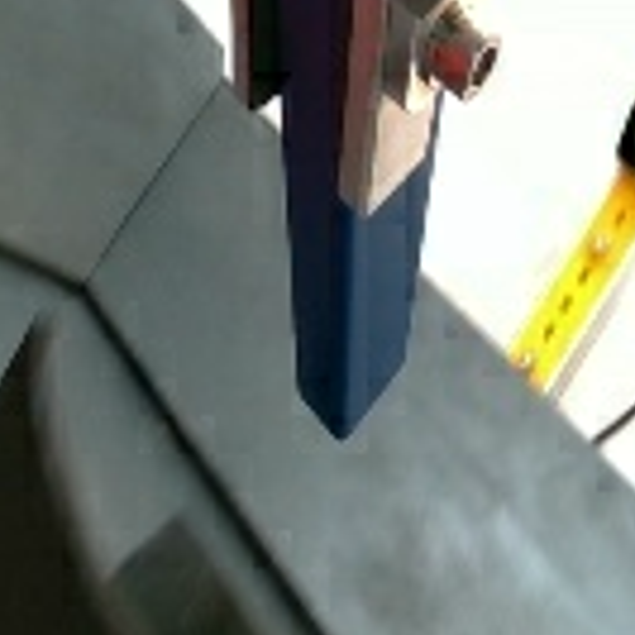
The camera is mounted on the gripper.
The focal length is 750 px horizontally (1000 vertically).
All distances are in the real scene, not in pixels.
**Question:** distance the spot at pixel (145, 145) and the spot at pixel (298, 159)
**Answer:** 40.3 centimeters.

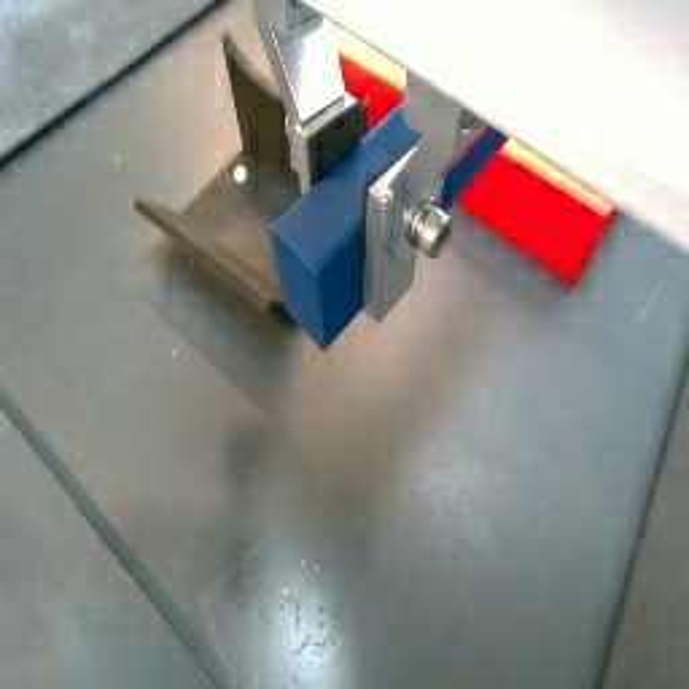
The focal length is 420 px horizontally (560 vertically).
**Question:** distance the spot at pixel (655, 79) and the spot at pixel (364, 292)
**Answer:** 9.2 centimeters.

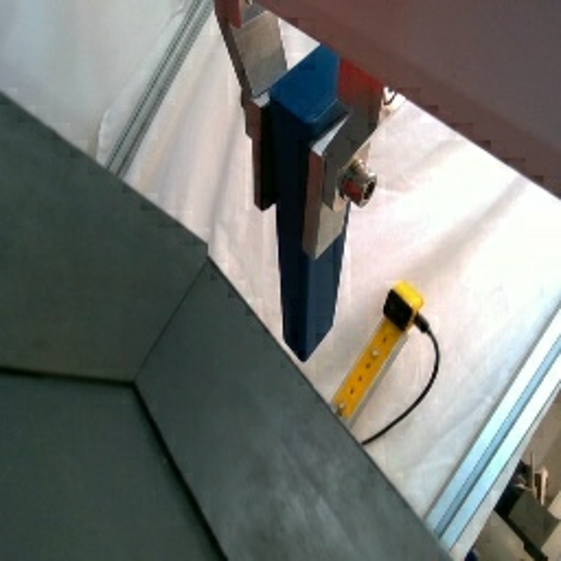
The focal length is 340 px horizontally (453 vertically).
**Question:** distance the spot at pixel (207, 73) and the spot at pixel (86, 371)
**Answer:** 69.0 centimeters.

